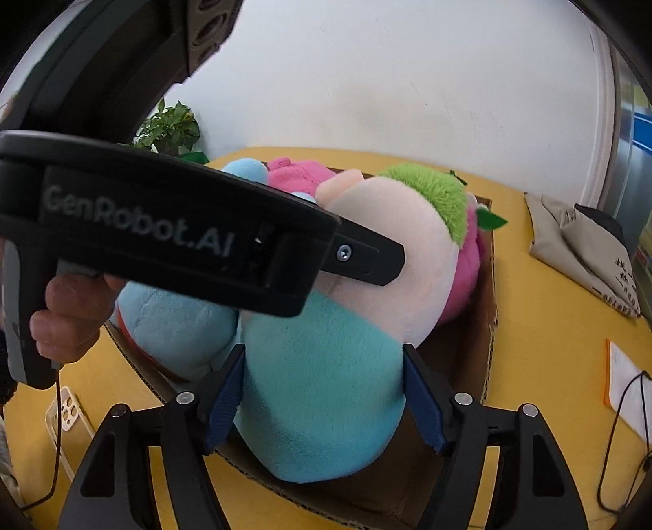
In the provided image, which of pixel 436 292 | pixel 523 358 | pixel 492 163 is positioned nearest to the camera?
pixel 436 292

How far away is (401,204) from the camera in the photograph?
109 millimetres

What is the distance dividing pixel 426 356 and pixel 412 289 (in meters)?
0.13

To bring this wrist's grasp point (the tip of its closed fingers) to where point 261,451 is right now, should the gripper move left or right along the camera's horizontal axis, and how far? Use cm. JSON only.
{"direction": "left", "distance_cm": 2.8}

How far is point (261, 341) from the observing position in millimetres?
103

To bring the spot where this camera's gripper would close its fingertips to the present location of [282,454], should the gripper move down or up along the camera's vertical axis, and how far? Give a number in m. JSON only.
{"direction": "down", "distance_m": 0.036}

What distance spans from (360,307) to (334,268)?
2.4 centimetres

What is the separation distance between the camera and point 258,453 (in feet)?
0.30

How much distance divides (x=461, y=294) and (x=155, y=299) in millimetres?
236

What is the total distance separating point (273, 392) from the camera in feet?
0.31

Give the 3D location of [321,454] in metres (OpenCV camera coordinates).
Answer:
(-0.001, 0.071, 0.087)

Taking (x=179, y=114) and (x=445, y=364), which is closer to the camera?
(x=445, y=364)

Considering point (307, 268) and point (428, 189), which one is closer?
point (307, 268)

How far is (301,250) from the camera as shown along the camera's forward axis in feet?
0.21

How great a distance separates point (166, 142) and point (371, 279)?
1.35 meters

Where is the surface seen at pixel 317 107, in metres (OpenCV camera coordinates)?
(-0.018, -0.585, 0.687)

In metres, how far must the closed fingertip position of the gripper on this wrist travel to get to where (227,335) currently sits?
0.09

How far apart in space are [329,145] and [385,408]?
849 millimetres

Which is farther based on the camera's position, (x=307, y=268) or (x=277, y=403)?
(x=277, y=403)

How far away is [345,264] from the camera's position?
0.291 ft

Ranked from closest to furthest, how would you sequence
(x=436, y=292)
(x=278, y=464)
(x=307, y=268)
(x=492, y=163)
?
(x=307, y=268) < (x=278, y=464) < (x=436, y=292) < (x=492, y=163)

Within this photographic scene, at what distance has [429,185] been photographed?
0.366ft

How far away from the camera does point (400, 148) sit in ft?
2.12

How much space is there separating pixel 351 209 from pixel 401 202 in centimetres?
2.5

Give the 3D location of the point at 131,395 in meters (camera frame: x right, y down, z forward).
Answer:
(-0.197, 0.116, 0.182)

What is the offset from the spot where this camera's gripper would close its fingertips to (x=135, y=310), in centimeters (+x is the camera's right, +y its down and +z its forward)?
(-14.4, -1.6, 2.3)

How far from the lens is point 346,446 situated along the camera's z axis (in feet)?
0.29
